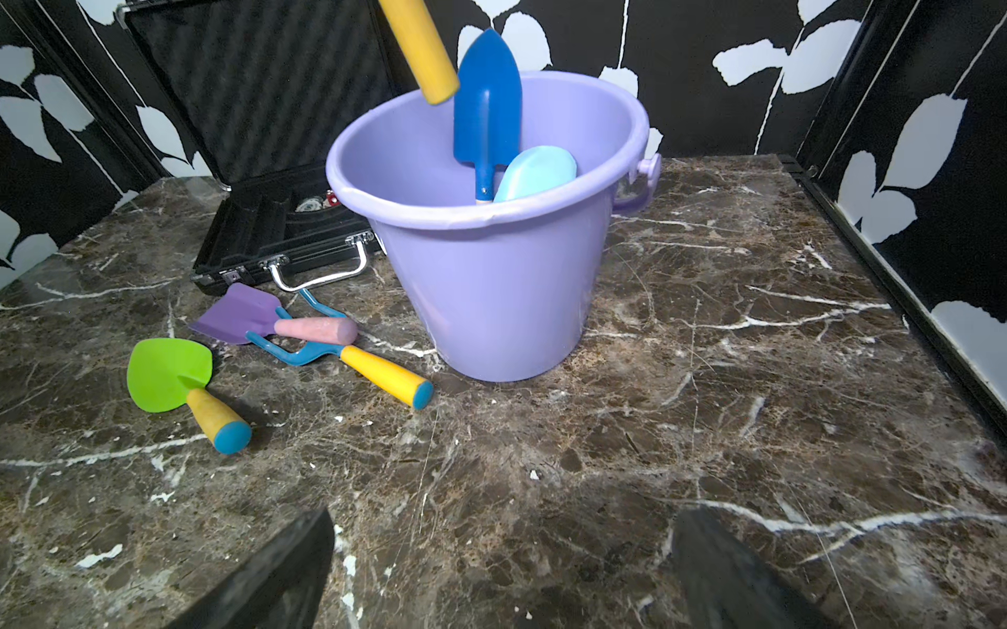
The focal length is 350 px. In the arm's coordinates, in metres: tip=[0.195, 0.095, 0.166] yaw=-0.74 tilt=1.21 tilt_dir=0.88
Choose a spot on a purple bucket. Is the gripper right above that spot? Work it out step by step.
Purple bucket: pixel (501, 283)
Spot straight below the gripper: (536, 607)
Gap right in the picture ≈ -0.005 m
Gap up in the picture ≈ 0.135 m
Picture right, in the arm's axes = (cos(yaw), sin(yaw)) = (cos(-0.74), sin(-0.74)) = (0.738, -0.674)
Picture up, in the arm's axes = (-sin(yaw), cos(yaw)) = (0.674, 0.738)
Move = gap right × picture right + gap up × picture up = -0.005 × (0.738, -0.674) + 0.135 × (0.674, 0.738) = (0.087, 0.103) m
Target = tip + move = (0.195, 0.095) + (0.087, 0.103) = (0.282, 0.198) m
Length of the move = √(0.087² + 0.103²) = 0.135 m
Lined up (within 0.02 m)? 0.135 ≥ 0.02, so no
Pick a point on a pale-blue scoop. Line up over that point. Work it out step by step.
Pale-blue scoop: pixel (536, 171)
Spot straight below the gripper: (536, 607)
Gap right in the picture ≈ 0.025 m
Gap up in the picture ≈ 0.272 m
Picture right, in the arm's axes = (cos(yaw), sin(yaw)) = (cos(-0.74), sin(-0.74)) = (0.738, -0.674)
Picture up, in the arm's axes = (-sin(yaw), cos(yaw)) = (0.674, 0.738)
Move = gap right × picture right + gap up × picture up = 0.025 × (0.738, -0.674) + 0.272 × (0.674, 0.738) = (0.202, 0.184) m
Target = tip + move = (0.195, 0.095) + (0.202, 0.184) = (0.397, 0.279) m
Length of the move = √(0.202² + 0.184²) = 0.273 m
Lined up before moving (within 0.02 m)? 0.273 ≥ 0.02, so no
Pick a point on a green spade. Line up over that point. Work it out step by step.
Green spade: pixel (166, 373)
Spot straight below the gripper: (536, 607)
Gap right in the picture ≈ -0.361 m
Gap up in the picture ≈ 0.177 m
Picture right, in the arm's axes = (cos(yaw), sin(yaw)) = (cos(-0.74), sin(-0.74)) = (0.738, -0.674)
Picture up, in the arm's axes = (-sin(yaw), cos(yaw)) = (0.674, 0.738)
Move = gap right × picture right + gap up × picture up = -0.361 × (0.738, -0.674) + 0.177 × (0.674, 0.738) = (-0.147, 0.374) m
Target = tip + move = (0.195, 0.095) + (-0.147, 0.374) = (0.048, 0.469) m
Length of the move = √((-0.147)² + 0.374²) = 0.402 m
Lined up before moving (within 0.02 m)? 0.402 ≥ 0.02, so no
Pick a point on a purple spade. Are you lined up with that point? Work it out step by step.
Purple spade: pixel (234, 319)
Spot straight below the gripper: (536, 607)
Gap right in the picture ≈ -0.324 m
Gap up in the picture ≈ 0.245 m
Picture right, in the arm's axes = (cos(yaw), sin(yaw)) = (cos(-0.74), sin(-0.74)) = (0.738, -0.674)
Picture up, in the arm's axes = (-sin(yaw), cos(yaw)) = (0.674, 0.738)
Move = gap right × picture right + gap up × picture up = -0.324 × (0.738, -0.674) + 0.245 × (0.674, 0.738) = (-0.074, 0.399) m
Target = tip + move = (0.195, 0.095) + (-0.074, 0.399) = (0.121, 0.494) m
Length of the move = √((-0.074)² + 0.399²) = 0.406 m
Lined up (within 0.02 m)? 0.406 ≥ 0.02, so no
